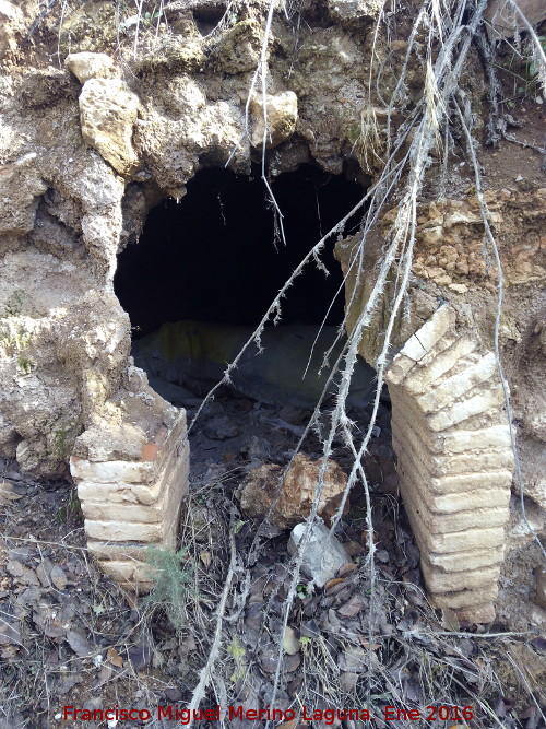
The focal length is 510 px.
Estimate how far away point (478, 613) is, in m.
2.453
